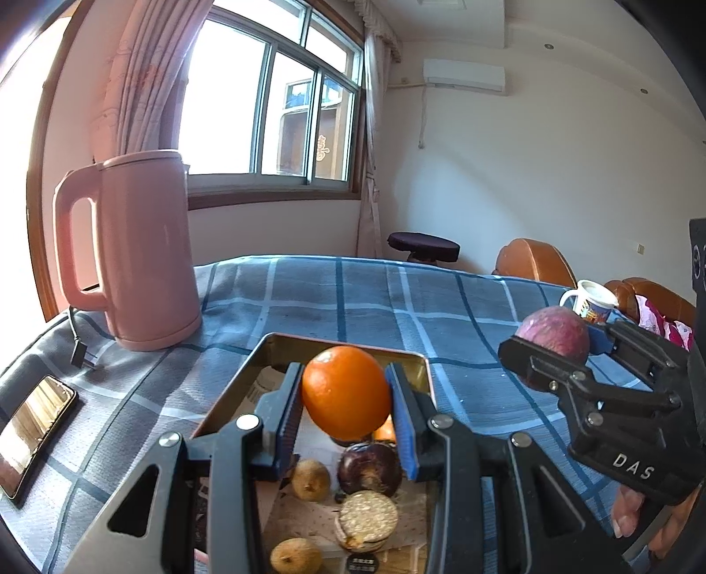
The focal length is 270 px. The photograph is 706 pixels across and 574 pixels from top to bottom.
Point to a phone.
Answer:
(35, 424)

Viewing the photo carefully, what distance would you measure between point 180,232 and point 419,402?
12.45 inches

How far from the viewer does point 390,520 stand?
10.8cm

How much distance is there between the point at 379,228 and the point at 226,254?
158.3 cm

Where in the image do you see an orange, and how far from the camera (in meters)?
(346, 393), 0.095 meters

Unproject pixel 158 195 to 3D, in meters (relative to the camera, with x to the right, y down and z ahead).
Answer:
(-0.205, -0.116, 0.227)

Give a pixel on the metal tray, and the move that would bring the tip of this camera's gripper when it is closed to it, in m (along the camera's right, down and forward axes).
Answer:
(423,366), offset (0.069, 0.021, 0.092)

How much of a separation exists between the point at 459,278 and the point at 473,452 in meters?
0.42

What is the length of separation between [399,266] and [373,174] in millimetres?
2115

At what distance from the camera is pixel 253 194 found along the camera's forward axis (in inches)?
49.14

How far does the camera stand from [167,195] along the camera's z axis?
23.9 cm

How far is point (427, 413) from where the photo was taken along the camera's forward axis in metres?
0.08

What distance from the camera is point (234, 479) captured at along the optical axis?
52 mm

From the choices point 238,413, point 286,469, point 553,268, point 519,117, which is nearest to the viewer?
point 286,469

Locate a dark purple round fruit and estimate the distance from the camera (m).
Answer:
(370, 468), 0.140 m

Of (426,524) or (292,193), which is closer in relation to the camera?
(426,524)

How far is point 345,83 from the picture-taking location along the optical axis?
5.471 ft

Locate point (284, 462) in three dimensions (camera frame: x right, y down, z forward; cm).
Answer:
(-1.9, 4.9, 7.1)

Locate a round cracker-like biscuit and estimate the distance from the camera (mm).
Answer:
(366, 519), 108 mm

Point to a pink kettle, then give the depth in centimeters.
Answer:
(141,256), 23.3 centimeters

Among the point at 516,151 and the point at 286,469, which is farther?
the point at 516,151

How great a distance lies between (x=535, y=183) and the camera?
180.7cm

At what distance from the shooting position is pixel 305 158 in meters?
1.66
